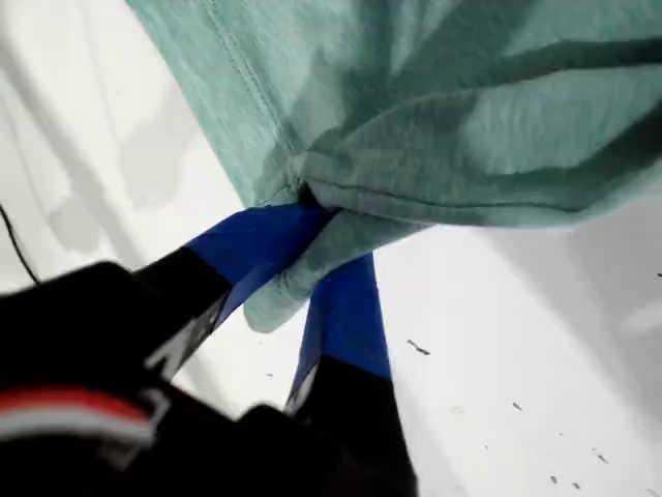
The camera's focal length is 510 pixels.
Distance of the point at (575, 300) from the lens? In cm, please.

about 17.9 centimetres

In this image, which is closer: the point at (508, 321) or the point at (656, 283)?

the point at (656, 283)

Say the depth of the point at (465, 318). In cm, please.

about 21.2 centimetres

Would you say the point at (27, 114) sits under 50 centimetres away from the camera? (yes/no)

yes

